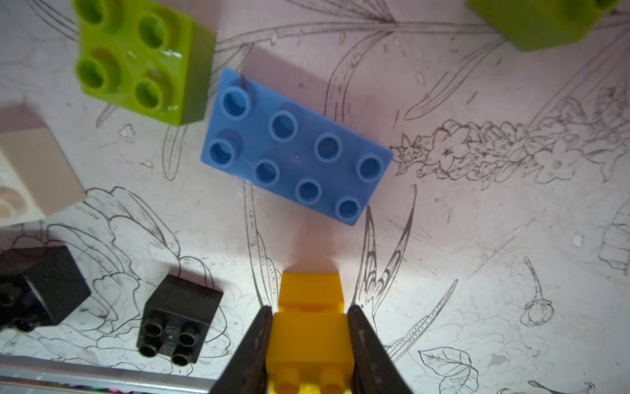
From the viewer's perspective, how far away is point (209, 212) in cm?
10.9

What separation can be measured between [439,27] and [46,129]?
0.161 metres

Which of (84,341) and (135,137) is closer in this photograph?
(135,137)

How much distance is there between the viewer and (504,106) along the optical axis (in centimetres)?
9.2

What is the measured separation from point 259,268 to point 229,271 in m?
0.017

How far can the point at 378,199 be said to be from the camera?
10.7cm

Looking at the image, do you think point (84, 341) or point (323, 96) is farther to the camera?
point (84, 341)

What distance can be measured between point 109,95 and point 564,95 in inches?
6.68

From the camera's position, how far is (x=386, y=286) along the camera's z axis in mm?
126

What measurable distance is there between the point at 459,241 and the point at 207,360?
17.1 centimetres

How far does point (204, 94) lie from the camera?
8.6 centimetres

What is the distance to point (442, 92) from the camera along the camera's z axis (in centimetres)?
9.0

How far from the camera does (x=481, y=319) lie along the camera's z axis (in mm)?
136

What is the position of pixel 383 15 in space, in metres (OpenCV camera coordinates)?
(0.027, -0.060, 0.080)

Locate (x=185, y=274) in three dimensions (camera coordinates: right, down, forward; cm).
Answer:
(-6.9, 4.2, 12.3)

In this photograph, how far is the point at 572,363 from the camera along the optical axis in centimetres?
15.2

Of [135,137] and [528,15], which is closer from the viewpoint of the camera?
[528,15]

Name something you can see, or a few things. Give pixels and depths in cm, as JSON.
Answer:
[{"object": "square yellow brick", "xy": [310, 341], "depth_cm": 8.0}]
